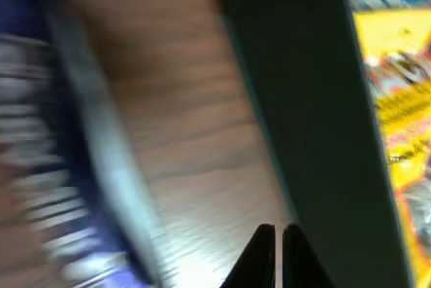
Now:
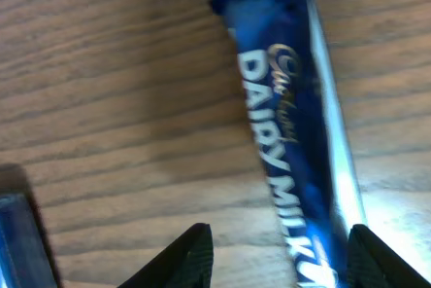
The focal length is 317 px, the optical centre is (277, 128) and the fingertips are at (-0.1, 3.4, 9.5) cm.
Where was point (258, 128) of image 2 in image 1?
[15, 125]
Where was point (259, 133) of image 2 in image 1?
[15, 130]
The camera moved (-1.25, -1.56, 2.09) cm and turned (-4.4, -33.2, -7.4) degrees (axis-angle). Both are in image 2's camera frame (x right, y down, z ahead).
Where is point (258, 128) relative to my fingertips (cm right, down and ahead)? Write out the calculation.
Same point in image 1: (15, 125)
Lens distortion: small
With the camera's turn undone = (15, 125) rotated by (4.4, 33.2, 7.4) degrees = (244, 87)
Parallax in y = 87 - 128 = -41 px
Pixels from centre = 87 - 128 = -41 px
Depth = (focal length · move down - pixels from centre · move ahead) / parallax = (317 · (-1.56) - (-41) · 2.09) / (-41) = (-494.52 - (-85.69)) / (-41) = -408.83 / (-41) = 10.0 cm
Right of the camera = (x - centre x) · depth / focal length = (258 - 277) · 10.0 / 317 = -0.6 cm
Down from the camera = (y - centre y) · depth / focal length = (128 - 128) · 10.0 / 317 = 0.0 cm
Offset = (right, down, depth) - fingertips = (-0.6, 0.0, 10.0) - (-0.1, 3.4, 9.5) = (-0.5, -3.4, 0.5) cm
Between the fingers? no
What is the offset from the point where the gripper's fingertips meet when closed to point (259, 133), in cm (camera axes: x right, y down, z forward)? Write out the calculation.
Same point in image 1: (15, 130)
Lens distortion: small
With the camera's turn undone = (15, 130) rotated by (4.4, 33.2, 7.4) degrees = (243, 91)
Parallax in y = 91 - 133 = -42 px
Pixels from centre = 91 - 128 = -37 px
Depth = (focal length · move down - pixels from centre · move ahead) / parallax = (317 · (-1.56) - (-37) · 2.09) / (-42) = (-494.52 - (-77.33)) / (-42) = -417.19 / (-42) = 9.9 cm
Right of the camera = (x - centre x) · depth / focal length = (259 - 277) · 9.9 / 317 = -0.6 cm
Down from the camera = (y - centre y) · depth / focal length = (133 - 128) · 9.9 / 317 = 0.2 cm
Offset = (right, down, depth) - fingertips = (-0.6, 0.2, 9.9) - (-0.1, 3.4, 9.5) = (-0.5, -3.2, 0.4) cm
Between the fingers? no
